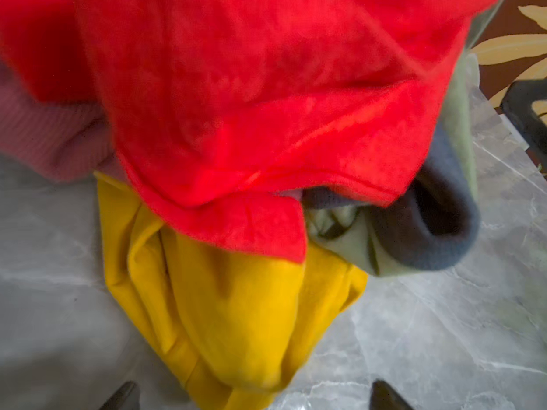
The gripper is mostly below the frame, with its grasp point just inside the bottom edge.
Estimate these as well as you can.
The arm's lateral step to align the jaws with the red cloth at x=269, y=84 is 0.004 meters right.
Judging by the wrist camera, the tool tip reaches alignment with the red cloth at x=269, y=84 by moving up.
